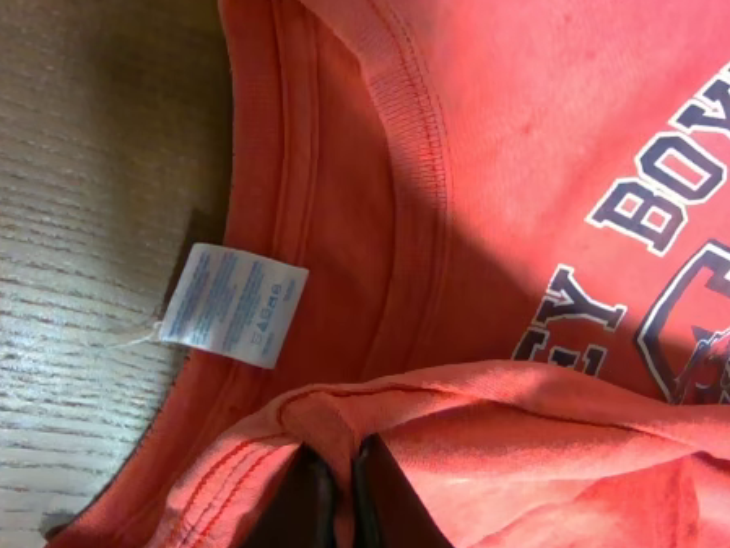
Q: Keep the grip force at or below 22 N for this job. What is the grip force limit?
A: 22 N
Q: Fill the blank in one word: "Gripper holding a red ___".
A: Shirt
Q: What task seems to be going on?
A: The gripper is pinching a piece of clothing, perhaps to fold or straighten it.
Q: How far is the white label at pixel (233, 303) from where the picture was taken? Use centimetres. Digits only.
A: 15.1
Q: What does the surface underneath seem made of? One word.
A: Wood
Q: Work out how far the point at (685, 210) is from the camera's viewpoint. Use centimetres. Digits only.
A: 21.0
